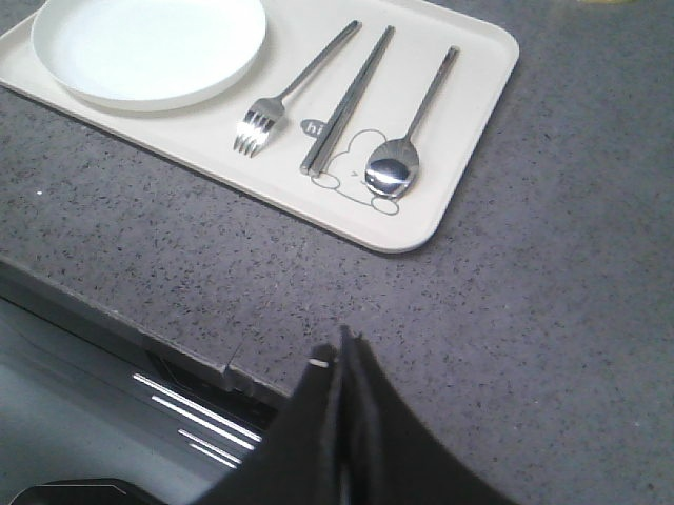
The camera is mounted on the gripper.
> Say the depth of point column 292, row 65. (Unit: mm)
Estimated at 437 mm.
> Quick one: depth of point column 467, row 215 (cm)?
Depth: 36.4 cm.
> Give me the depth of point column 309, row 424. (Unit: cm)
Approximately 8.0 cm.
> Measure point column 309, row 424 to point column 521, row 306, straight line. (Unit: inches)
About 10.8 in.
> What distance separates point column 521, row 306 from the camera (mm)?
Somewhere near 327 mm.
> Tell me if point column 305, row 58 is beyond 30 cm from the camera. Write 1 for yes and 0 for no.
1
